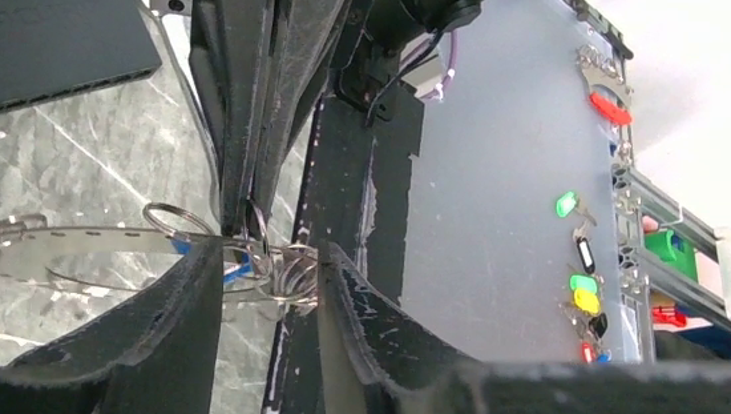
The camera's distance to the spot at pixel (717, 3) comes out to 116.6 centimetres.
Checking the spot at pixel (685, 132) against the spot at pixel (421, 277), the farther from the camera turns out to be the spot at pixel (685, 132).
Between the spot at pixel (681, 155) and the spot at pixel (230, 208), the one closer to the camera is the spot at pixel (230, 208).
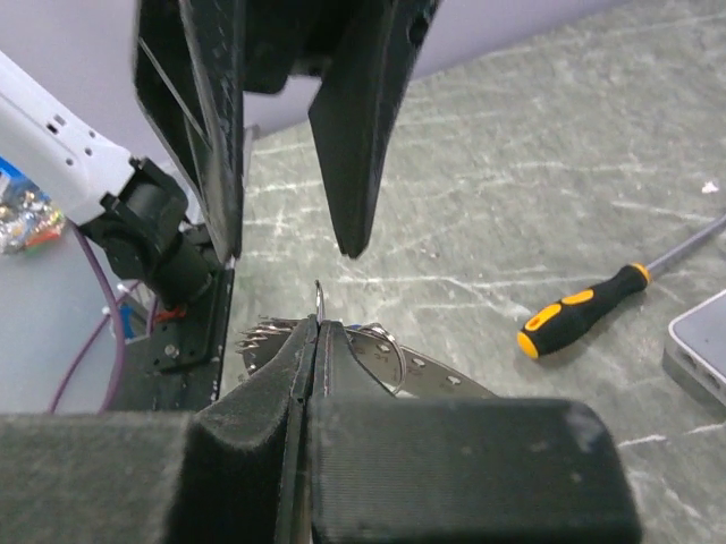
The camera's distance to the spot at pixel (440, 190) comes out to 50.0 centimetres.
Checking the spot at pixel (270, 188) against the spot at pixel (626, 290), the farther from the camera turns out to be the spot at pixel (270, 188).
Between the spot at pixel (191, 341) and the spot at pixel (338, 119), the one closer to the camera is the spot at pixel (338, 119).
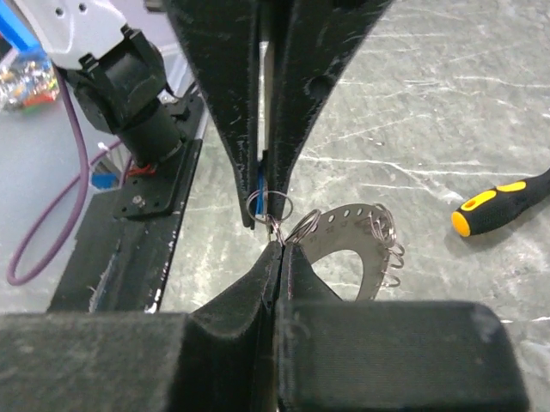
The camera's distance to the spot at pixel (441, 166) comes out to 33.6 centimetres.
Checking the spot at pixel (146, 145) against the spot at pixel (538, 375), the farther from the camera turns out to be the spot at pixel (146, 145).
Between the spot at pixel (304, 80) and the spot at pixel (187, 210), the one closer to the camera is the spot at pixel (304, 80).
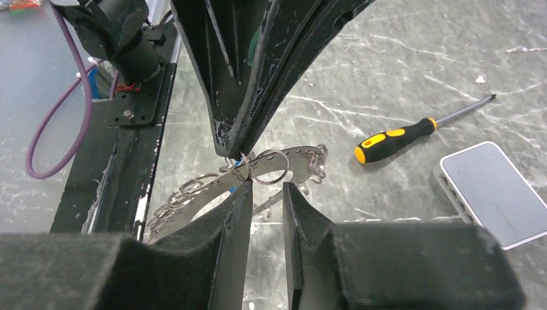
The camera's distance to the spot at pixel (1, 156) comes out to 40.3 centimetres.
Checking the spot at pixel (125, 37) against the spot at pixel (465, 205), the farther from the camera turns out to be the spot at pixel (125, 37).
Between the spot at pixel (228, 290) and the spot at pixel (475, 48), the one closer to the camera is the spot at pixel (228, 290).
